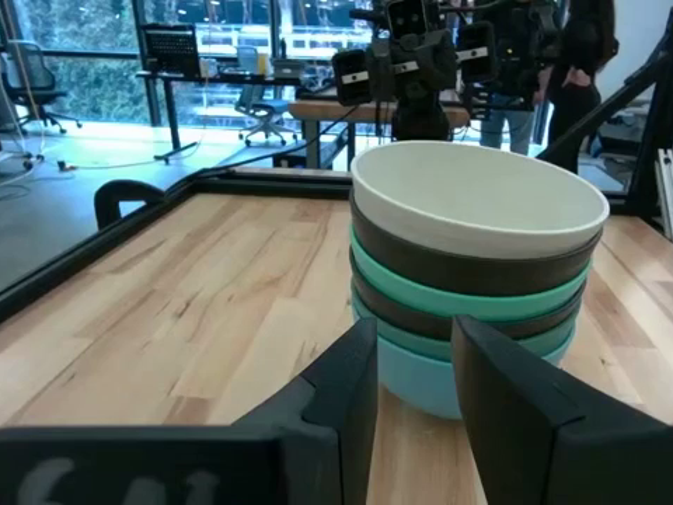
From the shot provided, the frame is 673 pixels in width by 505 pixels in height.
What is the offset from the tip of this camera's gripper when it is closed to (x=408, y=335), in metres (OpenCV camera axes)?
(0.022, 0.026, 0.143)

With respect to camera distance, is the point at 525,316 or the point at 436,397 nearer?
the point at 525,316

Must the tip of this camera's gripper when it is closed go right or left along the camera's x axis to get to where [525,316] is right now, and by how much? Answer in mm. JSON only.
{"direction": "right", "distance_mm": 76}

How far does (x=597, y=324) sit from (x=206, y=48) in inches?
194.09

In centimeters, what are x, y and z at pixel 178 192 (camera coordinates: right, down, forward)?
(-24.8, -9.4, 73.8)

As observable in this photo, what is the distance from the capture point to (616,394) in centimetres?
32.5

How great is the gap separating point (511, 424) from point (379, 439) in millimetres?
244

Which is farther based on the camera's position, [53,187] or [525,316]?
[53,187]

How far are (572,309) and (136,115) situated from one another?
18.248 ft

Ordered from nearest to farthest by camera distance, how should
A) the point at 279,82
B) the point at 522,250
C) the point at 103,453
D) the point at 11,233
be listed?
the point at 103,453
the point at 522,250
the point at 11,233
the point at 279,82

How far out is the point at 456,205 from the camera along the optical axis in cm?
32.7

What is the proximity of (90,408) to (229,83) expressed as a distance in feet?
15.805

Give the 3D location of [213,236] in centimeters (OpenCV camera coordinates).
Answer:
(-16.0, -2.1, 61.2)

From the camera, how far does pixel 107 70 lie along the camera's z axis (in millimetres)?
4919

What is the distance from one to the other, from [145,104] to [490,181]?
5403 mm

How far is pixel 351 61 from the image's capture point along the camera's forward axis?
544 mm

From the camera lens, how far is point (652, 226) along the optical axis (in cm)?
64.7

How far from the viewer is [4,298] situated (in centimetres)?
43.5

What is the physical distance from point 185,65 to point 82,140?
1.539 metres

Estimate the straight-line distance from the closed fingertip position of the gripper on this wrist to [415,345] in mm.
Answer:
148

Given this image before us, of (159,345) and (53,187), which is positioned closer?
(159,345)

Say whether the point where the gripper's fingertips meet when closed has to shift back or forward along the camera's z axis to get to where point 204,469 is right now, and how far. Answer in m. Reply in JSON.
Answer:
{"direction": "back", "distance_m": 0.071}

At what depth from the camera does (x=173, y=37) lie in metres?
4.495

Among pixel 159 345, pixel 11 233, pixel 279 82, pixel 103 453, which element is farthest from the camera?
pixel 279 82

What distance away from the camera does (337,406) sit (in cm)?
6.4

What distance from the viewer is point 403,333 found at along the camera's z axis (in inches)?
9.96

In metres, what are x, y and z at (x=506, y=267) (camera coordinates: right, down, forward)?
(0.081, 0.007, 0.209)
